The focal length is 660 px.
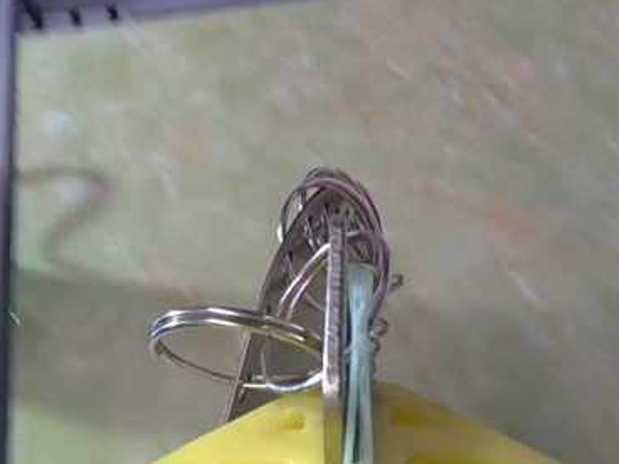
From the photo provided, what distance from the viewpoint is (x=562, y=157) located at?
427 mm

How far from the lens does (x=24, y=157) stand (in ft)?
1.363

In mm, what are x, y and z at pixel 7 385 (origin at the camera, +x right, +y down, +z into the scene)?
(-146, 74, 332)

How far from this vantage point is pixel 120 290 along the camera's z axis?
361mm

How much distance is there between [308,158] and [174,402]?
0.564ft

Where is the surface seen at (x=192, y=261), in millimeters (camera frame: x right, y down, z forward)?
(-65, 16, 373)

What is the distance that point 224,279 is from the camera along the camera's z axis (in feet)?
1.200

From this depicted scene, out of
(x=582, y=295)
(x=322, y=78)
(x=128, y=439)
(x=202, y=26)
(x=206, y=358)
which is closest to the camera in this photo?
(x=128, y=439)

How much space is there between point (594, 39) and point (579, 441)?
0.331 meters

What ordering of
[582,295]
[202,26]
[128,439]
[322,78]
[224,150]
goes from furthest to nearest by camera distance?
[202,26]
[322,78]
[224,150]
[582,295]
[128,439]

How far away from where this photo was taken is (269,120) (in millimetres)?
440

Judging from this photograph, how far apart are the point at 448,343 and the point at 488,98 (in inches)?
7.83

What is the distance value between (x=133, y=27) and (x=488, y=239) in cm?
31.1

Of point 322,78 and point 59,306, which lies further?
point 322,78

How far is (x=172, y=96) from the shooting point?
0.451m

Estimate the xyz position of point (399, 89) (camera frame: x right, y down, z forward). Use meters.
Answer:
(0.065, -0.102, 0.461)

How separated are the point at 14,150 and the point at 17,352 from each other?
144mm

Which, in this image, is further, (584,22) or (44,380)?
(584,22)

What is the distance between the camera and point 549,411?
1.070ft

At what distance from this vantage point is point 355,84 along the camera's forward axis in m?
0.464

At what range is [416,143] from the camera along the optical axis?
43.1 cm

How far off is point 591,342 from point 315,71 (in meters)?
0.260

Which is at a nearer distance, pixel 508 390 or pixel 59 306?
pixel 508 390
